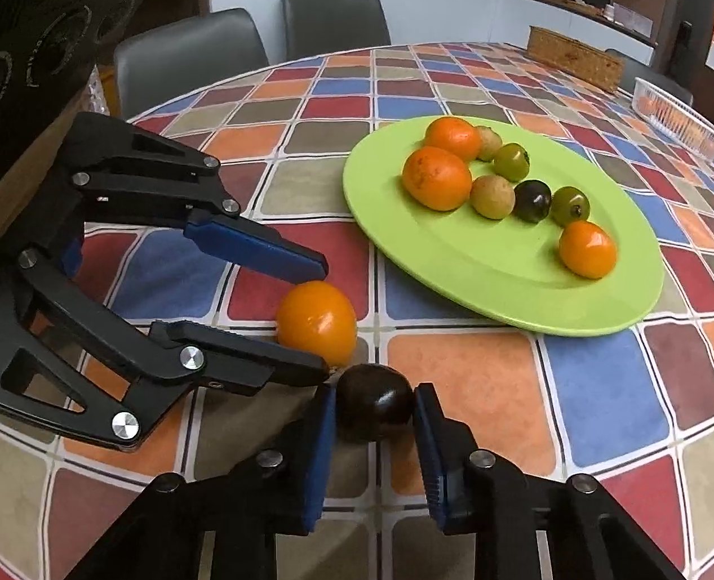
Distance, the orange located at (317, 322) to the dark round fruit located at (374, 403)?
roughly 3.5 cm
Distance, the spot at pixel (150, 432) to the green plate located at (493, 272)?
roughly 15.8 cm
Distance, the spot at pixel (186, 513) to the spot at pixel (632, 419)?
roughly 18.0 cm
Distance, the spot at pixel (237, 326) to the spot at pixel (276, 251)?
roughly 4.4 cm
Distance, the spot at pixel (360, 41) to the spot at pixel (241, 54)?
roughly 43.1 cm
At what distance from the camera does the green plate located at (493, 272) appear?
It's about 16.3 cm away.
